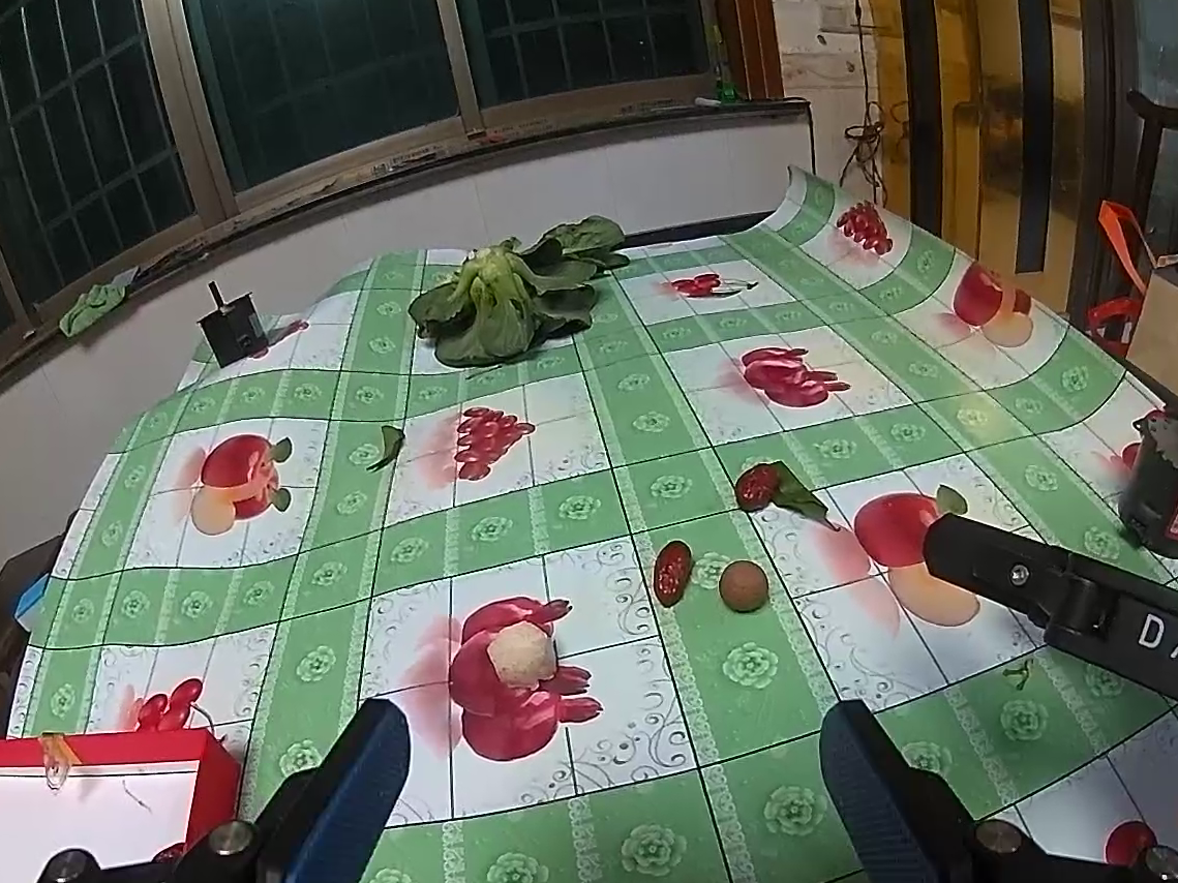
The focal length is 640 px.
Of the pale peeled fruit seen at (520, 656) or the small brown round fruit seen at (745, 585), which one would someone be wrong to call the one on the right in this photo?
the pale peeled fruit
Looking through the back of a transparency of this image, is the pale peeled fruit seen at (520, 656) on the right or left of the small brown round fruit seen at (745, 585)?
right
